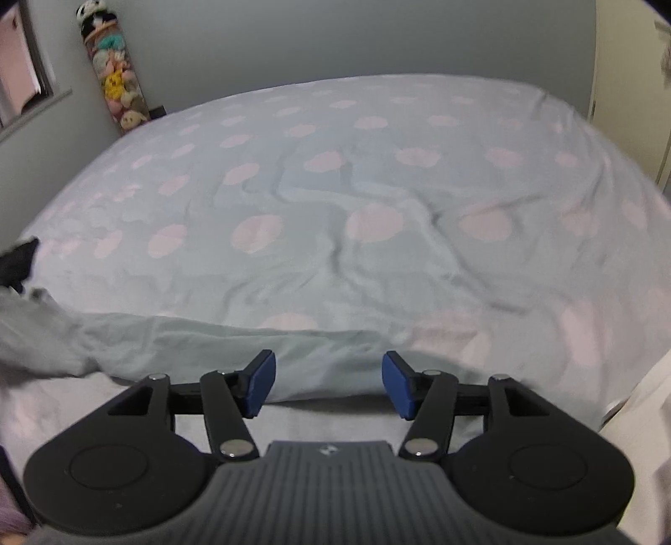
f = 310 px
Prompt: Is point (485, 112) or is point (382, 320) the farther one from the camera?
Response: Point (485, 112), it's more distant.

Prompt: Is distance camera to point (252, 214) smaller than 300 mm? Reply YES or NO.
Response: NO

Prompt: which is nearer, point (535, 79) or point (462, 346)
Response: Going with point (462, 346).

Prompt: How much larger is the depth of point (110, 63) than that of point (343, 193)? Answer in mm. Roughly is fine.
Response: Approximately 875 mm.

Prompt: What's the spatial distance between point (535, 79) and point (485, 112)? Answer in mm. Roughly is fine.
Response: That's roughly 1357 mm.

